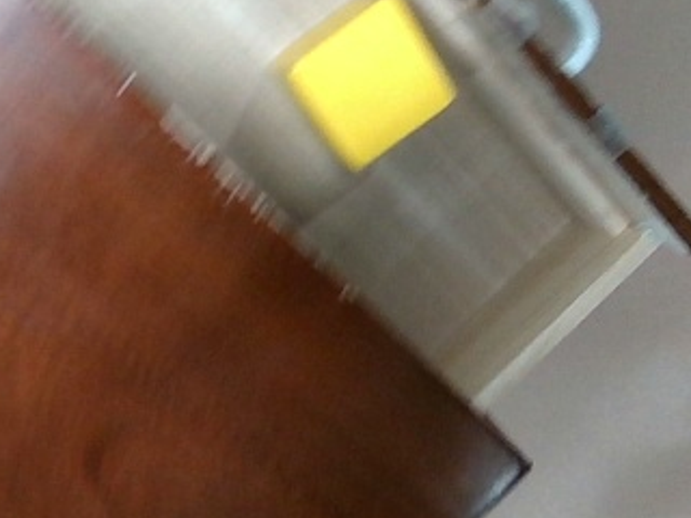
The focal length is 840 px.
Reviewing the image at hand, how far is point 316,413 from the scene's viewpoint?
31.8 cm

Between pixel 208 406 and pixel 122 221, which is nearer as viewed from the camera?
pixel 122 221

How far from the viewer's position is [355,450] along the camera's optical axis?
32.7cm

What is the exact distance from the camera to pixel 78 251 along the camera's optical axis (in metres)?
0.277

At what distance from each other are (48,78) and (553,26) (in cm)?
22.4

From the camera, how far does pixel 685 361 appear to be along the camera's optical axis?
61.2 cm

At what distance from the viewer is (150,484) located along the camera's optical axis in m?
0.309

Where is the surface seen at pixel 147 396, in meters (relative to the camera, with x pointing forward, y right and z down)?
(0.298, -0.072, 0.050)

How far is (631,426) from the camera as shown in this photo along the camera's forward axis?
2.026ft

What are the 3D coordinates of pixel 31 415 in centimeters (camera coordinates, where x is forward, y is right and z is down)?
(28.9, -11.3, 5.6)

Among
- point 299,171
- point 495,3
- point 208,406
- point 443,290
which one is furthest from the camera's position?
point 443,290

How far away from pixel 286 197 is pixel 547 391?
28.5 centimetres

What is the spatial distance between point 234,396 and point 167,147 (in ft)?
0.312

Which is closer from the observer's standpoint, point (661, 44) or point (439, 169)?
point (439, 169)

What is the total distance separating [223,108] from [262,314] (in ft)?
0.373

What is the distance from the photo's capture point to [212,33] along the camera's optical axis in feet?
1.173

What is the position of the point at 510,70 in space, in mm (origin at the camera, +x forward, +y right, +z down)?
(350, 66, -77)

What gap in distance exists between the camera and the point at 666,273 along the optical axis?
1.929 ft

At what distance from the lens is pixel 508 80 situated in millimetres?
360

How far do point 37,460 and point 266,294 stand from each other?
0.104 m

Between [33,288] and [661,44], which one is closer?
[33,288]

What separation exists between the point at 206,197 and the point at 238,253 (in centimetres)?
2.3

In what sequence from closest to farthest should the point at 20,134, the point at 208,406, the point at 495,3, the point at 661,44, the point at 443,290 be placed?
the point at 20,134 → the point at 208,406 → the point at 495,3 → the point at 443,290 → the point at 661,44
